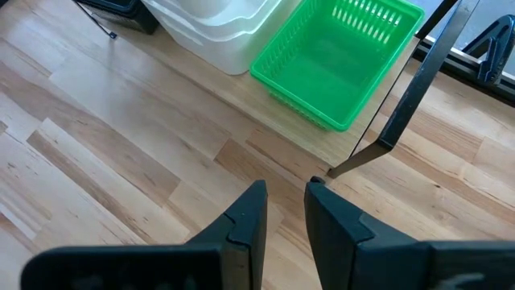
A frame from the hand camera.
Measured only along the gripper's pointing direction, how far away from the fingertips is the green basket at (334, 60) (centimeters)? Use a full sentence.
Measured along the approach axis, the fingertips are short of the green basket at (334, 60) by 24.2 centimetres.
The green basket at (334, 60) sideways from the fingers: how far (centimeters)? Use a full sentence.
Compared with the fingertips, the green basket at (334, 60) sits off to the side by 7.8 centimetres to the right.
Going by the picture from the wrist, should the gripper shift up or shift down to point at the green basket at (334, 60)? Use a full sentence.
Going by the hand-eye camera, the hand must shift toward the green basket at (334, 60) up.
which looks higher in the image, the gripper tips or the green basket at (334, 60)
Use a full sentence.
In the image, the green basket at (334, 60) appears higher than the gripper tips.
